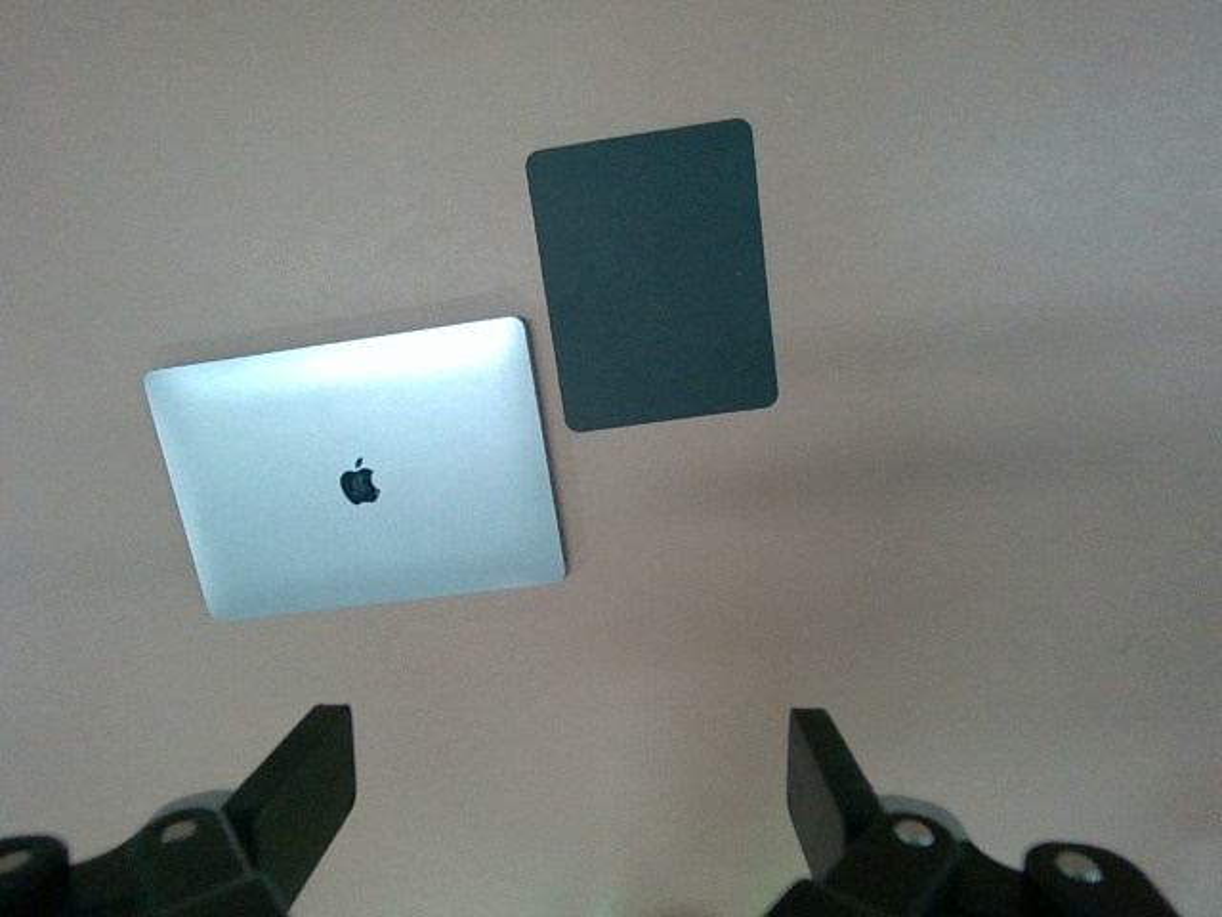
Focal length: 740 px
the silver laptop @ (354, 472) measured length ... 305 mm
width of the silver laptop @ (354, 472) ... 210 mm
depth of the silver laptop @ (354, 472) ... 585 mm
